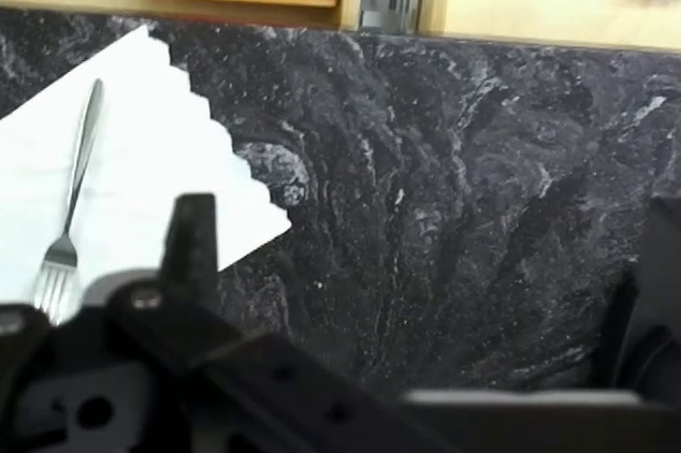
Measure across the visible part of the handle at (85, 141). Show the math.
Actual size ≈ 12.2 cm
Edge pixels: (67, 233), (97, 80)
Size in pixels = √((97 − 67)² + (233 − 80)²) = 156 px
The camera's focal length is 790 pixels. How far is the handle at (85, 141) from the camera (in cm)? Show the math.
Distance from the camera = focal length × actual size / size in pixels = 790 × 12.2 / 156 = 61.8 cm
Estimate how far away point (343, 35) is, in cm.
58.4
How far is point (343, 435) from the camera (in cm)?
8.2
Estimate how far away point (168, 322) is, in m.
0.110
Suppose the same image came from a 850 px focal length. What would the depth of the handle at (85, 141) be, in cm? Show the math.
Distance from the camera = focal length × actual size / size in pixels = 850 × 12.2 / 156 = 66.5 cm
